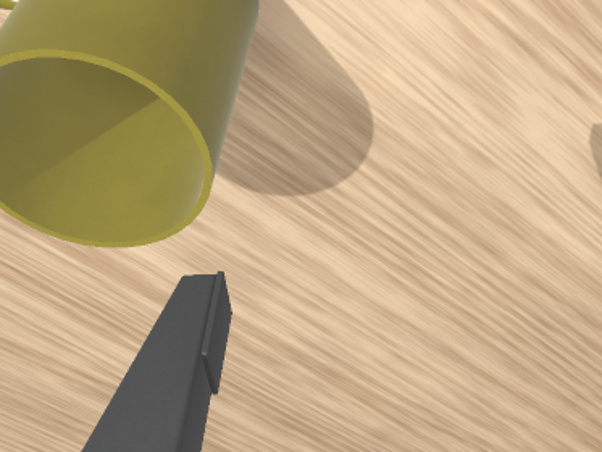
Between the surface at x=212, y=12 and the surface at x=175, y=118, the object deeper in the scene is the surface at x=175, y=118.
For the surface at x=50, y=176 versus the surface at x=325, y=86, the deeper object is the surface at x=325, y=86.
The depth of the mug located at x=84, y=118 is 37.9 cm.
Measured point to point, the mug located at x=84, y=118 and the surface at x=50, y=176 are 3.9 cm apart.
